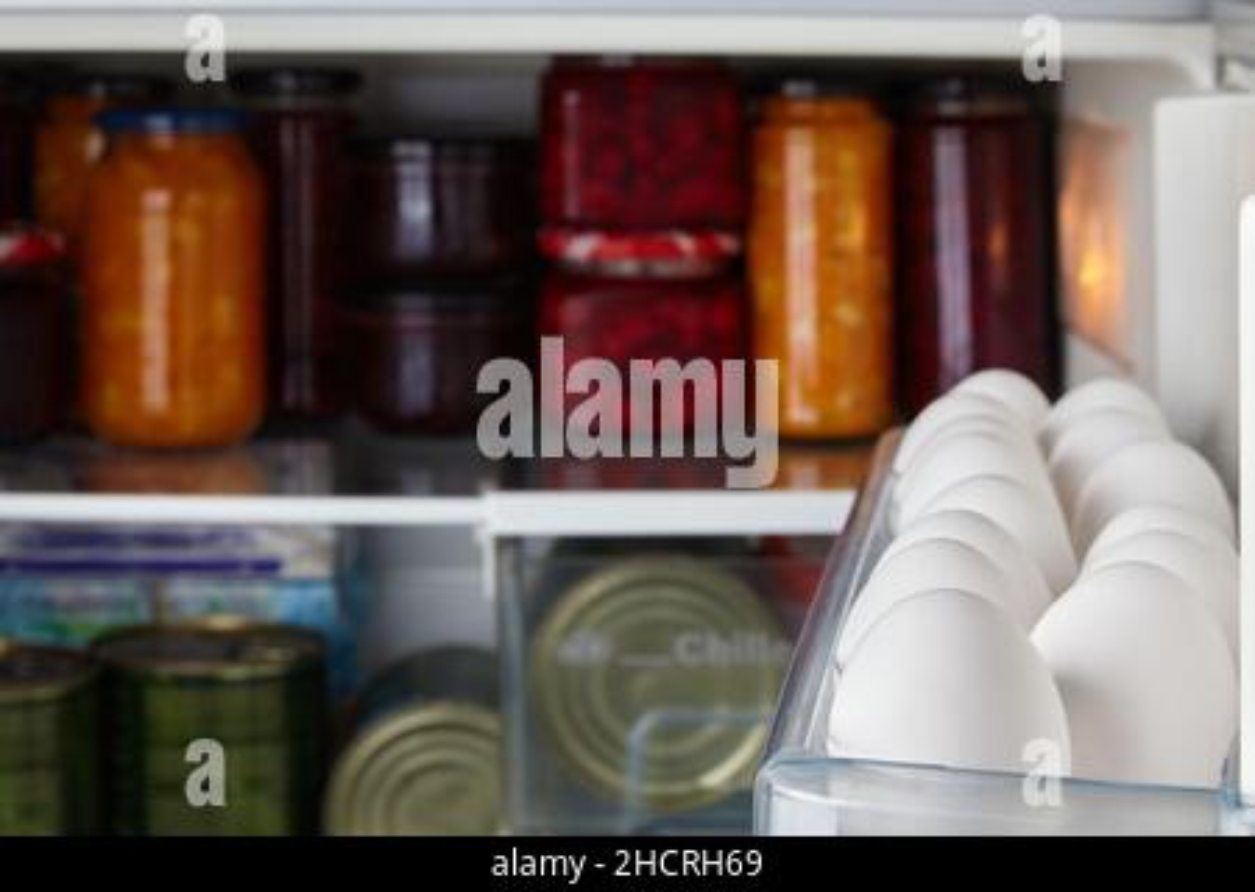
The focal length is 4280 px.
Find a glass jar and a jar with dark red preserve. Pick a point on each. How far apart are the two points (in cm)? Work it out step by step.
Glass jar: pixel (824, 260), depth ~ 186.9 cm
Jar with dark red preserve: pixel (302, 227), depth ~ 193.9 cm
Difference in the image plane ~ 23.4 cm
Depth difference = 193.9 - 186.9 = 7.0 cm
Straight-line distance = sqrt(difference in the image plane**2 + depth difference**2) = sqrt(23.4**2 + 7.0**2) = 24.4 cm
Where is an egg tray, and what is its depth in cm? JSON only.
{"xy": [927, 787], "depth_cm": 107.5}
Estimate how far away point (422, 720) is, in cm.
189.6
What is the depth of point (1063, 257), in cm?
190.5
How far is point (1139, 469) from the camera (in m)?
1.305
